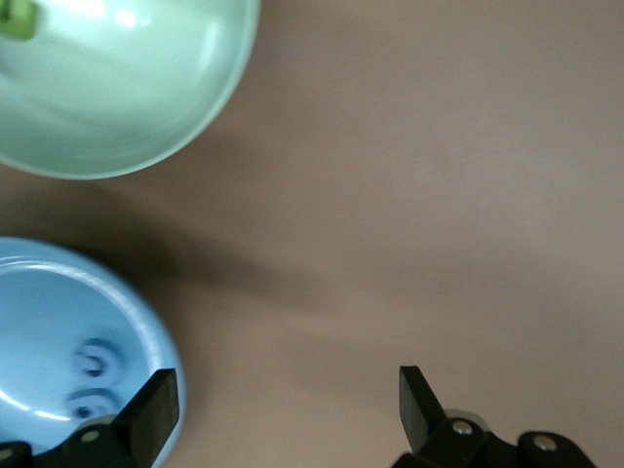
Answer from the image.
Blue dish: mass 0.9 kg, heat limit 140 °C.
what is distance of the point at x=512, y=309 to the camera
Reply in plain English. Its depth is about 10.4 inches.
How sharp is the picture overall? Somewhat soft and grainy
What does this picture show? A close view down onto a plain brownish surface with a pale green bowl and a blue dish at the left, and two black gripper fingers at the bottom.
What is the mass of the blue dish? The blue dish has a mass of 0.9 kg.
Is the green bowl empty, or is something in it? Something green is in it
